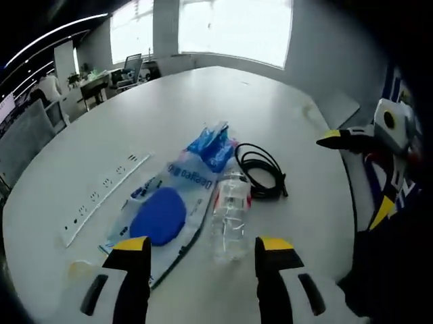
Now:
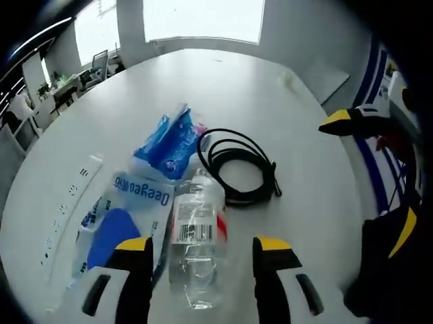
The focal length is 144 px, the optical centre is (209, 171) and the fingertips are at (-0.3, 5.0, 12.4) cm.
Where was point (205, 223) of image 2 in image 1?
[240, 197]
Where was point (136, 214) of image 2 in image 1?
[184, 193]
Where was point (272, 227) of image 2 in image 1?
[279, 217]
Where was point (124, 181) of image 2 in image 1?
[176, 168]
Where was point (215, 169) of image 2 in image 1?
[245, 170]
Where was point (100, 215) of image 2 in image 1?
[151, 191]
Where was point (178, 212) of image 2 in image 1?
[222, 189]
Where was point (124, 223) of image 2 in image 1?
[172, 198]
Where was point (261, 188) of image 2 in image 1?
[273, 188]
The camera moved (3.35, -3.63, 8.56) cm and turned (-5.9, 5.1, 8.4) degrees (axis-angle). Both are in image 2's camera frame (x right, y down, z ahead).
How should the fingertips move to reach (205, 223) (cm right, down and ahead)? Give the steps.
In image 1: (240, 197)
Lens distortion: small
Without the rotation = (240, 197) rotated by (5.9, -5.1, -8.4) degrees = (229, 178)
Parallax in y = 178 − 223 = -45 px
Pixels from centre = 178 − 171 = 7 px
Depth = (focal length × move down − pixels from centre × move ahead) ÷ parallax = (144 × (-3.63) − 7 × 8.56) ÷ (-45) = (-522.72 − 59.92) ÷ (-45) = -582.64 ÷ (-45) = 12.9 cm
Right of the camera ≈ -0.4 cm
Down from the camera ≈ 4.9 cm
Offset = (right, down, depth) − fingertips = (-0.4, 4.9, 12.9) − (-0.3, 5.0, 12.4) = (-0.1, -0.1, 0.5) cm
Would closing now pinch that exact spot? maybe
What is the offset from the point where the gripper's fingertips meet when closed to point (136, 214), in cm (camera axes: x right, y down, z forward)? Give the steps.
In image 1: (184, 193)
Lens distortion: too large to triangulate
Estimated depth ≈ 17.4 cm
Right of the camera ≈ -10.1 cm
Down from the camera ≈ 6.0 cm
Offset = (right, down, depth) − fingertips = (-10.1, 6.0, 17.4) − (-0.3, 5.0, 12.4) = (-9.8, 1.0, 5.0) cm
Would closing now pinch that exact spot? no
